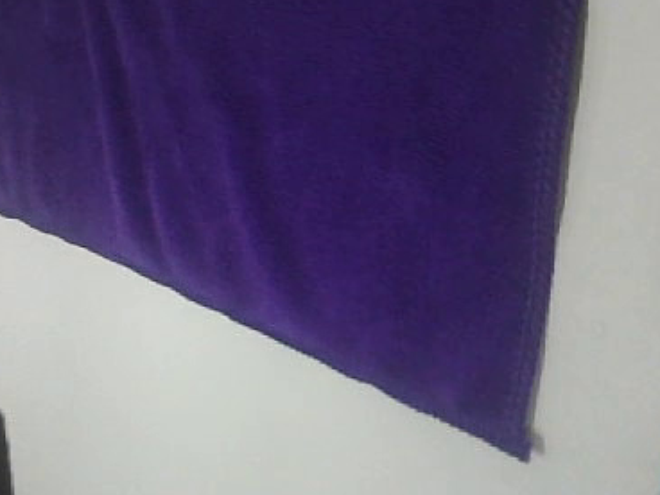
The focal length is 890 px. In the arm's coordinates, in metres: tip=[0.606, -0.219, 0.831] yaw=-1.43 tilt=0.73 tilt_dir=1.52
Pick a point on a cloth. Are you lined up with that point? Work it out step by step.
Cloth: at (490, 391)
Going straight down, the gripper lands at: (622, 304)
Error right in the image ≈ -0.030 m
Error up in the image ≈ -0.029 m
Image right, in the arm's axes = (cos(yaw), sin(yaw)) = (cos(-1.43), sin(-1.43)) = (0.140, -0.990)
Image up, in the arm's axes = (-sin(yaw), cos(yaw)) = (0.990, 0.140)
Move = error right · image right + error up · image up = -0.030 · (0.140, -0.990) + (-0.029) · (0.990, 0.140) = (-0.033, 0.026) m
Target = tip + move = (0.606, -0.219) + (-0.033, 0.026) = (0.573, -0.193) m
Distance to move = √((-0.033)² + 0.026²) = 0.042 m
Lined up (within 0.02 m)? 0.042 ≥ 0.02, so no
